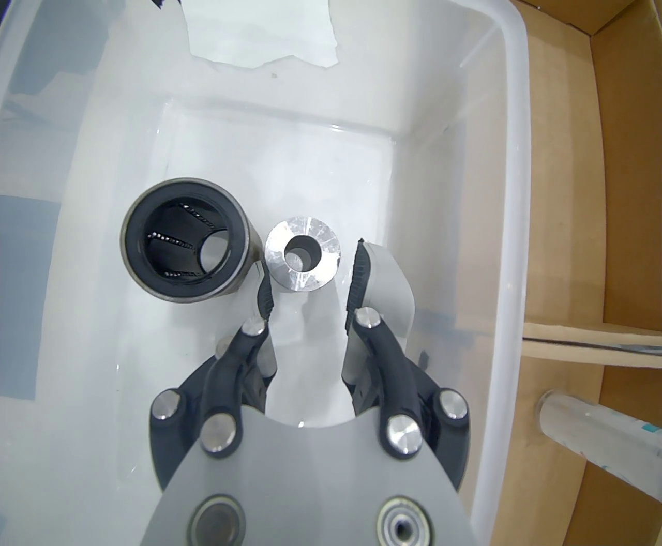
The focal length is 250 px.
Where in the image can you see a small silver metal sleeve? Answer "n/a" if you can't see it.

(x=317, y=243)

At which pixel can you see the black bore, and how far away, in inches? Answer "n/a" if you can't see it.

(x=184, y=241), 5.1 in

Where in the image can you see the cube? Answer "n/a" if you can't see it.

n/a

